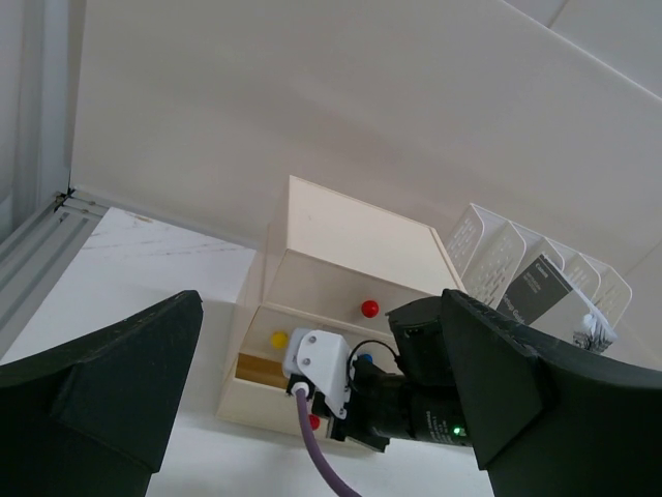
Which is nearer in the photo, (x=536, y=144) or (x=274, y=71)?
(x=274, y=71)

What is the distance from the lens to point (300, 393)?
0.313 meters

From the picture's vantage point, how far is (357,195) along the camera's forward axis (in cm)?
76.6

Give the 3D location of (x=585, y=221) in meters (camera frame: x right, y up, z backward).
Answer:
(0.530, 0.070, -0.843)

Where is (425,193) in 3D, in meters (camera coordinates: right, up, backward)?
(0.176, 0.117, -0.775)

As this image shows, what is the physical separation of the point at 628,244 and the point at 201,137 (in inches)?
36.23

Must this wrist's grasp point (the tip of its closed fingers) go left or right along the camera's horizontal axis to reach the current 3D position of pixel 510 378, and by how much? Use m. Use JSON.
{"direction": "right", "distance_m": 0.045}

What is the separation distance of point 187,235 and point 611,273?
2.515 feet

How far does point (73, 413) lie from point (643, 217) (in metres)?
1.053

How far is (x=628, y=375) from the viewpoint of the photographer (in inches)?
2.68

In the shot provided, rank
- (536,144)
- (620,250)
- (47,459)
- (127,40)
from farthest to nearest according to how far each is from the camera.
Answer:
1. (620,250)
2. (536,144)
3. (127,40)
4. (47,459)

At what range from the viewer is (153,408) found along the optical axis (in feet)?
0.360

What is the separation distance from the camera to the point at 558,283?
62.5 centimetres

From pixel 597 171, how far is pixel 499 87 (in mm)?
283

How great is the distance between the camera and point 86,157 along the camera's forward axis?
0.684 meters

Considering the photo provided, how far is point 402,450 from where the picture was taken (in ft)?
1.844

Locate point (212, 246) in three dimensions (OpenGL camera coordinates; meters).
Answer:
(-0.220, 0.013, -0.735)

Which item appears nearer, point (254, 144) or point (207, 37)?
point (207, 37)

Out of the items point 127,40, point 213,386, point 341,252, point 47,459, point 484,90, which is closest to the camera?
point 47,459

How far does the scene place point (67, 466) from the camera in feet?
0.248

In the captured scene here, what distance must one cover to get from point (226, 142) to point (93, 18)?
24.5 cm

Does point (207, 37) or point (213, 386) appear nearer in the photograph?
point (213, 386)

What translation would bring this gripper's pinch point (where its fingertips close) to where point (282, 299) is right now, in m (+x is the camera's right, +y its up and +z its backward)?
(-0.048, -0.032, -0.280)

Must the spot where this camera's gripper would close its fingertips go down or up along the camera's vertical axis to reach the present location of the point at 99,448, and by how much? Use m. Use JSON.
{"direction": "down", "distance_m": 0.025}

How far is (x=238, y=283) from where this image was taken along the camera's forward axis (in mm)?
688

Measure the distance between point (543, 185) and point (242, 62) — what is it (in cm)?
59.7

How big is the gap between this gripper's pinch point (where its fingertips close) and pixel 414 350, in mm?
184
